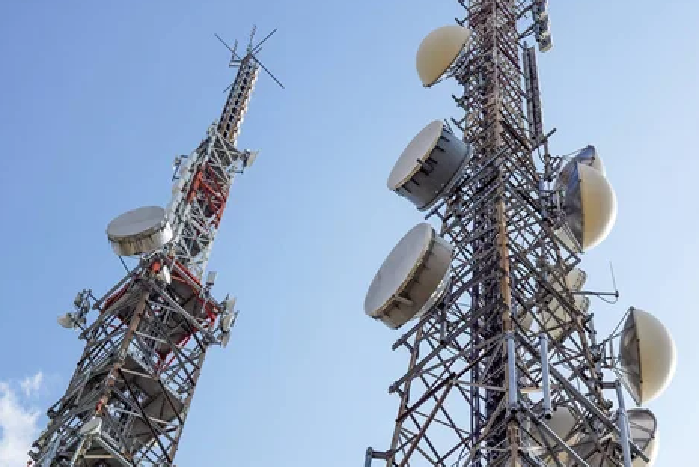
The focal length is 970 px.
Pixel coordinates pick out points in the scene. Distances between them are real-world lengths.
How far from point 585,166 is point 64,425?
14867 mm

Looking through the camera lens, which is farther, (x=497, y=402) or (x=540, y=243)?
(x=540, y=243)

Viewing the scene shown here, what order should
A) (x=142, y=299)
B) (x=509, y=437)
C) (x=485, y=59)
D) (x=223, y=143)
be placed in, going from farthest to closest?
(x=223, y=143)
(x=142, y=299)
(x=485, y=59)
(x=509, y=437)

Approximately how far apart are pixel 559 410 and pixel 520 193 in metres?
4.40

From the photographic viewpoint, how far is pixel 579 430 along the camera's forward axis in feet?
53.4

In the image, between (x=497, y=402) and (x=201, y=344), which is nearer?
(x=497, y=402)

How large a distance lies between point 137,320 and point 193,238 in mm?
5736

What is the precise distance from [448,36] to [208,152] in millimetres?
14869

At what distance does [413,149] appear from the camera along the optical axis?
68.5 ft

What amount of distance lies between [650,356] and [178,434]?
564 inches

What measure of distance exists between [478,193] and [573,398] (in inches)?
229

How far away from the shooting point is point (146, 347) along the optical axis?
27.9 metres

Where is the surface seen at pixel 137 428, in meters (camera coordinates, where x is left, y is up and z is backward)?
(5.91, -5.45, -27.14)

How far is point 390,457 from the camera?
1594 centimetres

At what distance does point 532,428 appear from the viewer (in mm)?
14392

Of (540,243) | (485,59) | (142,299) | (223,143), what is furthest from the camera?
(223,143)

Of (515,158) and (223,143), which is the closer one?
(515,158)

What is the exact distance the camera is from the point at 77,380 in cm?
2754

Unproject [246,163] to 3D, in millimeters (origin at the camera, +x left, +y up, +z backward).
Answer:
(4028, 2735, -37887)

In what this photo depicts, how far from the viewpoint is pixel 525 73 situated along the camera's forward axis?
25221 mm

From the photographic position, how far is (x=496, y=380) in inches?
666

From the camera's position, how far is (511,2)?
28.1m

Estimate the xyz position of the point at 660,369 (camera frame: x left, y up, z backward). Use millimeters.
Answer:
(-5666, -2483, -17898)
